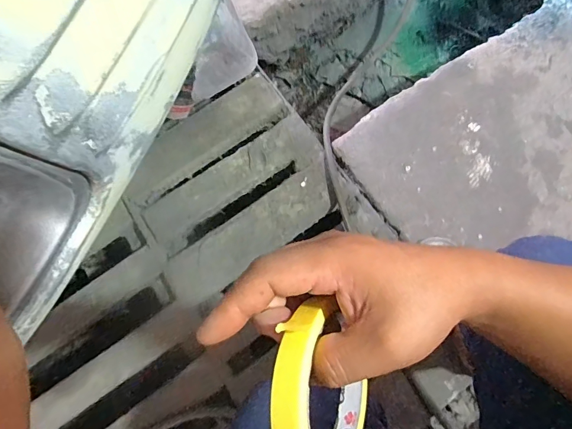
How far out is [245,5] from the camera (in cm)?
96.4

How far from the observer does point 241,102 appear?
0.912 meters

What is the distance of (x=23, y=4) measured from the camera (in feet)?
0.475

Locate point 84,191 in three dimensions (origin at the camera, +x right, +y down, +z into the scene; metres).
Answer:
(-0.108, -0.014, 0.228)

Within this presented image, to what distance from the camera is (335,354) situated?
7.44 inches

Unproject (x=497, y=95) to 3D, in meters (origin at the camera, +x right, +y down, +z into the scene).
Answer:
(0.473, -0.265, 0.782)

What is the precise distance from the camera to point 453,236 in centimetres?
75.6

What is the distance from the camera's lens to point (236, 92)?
0.921 meters

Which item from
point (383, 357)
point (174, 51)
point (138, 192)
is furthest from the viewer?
point (138, 192)

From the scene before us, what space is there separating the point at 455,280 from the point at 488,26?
3.946ft

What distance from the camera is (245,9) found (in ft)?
3.160

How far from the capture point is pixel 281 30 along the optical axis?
39.70 inches

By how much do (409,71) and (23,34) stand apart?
1.127 metres

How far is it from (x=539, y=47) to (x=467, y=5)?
0.454 meters

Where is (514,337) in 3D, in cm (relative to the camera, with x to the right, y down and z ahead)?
(14.2, 7.7, 22.8)

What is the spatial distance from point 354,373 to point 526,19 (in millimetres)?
1024

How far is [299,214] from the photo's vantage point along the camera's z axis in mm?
828

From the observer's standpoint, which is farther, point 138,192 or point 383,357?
point 138,192

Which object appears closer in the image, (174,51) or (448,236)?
(174,51)

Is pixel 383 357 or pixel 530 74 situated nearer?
pixel 383 357

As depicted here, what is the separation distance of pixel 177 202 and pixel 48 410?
45.1 centimetres

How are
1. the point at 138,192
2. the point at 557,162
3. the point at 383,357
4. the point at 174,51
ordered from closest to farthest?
the point at 383,357 → the point at 174,51 → the point at 557,162 → the point at 138,192

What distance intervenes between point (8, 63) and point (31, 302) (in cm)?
13.8
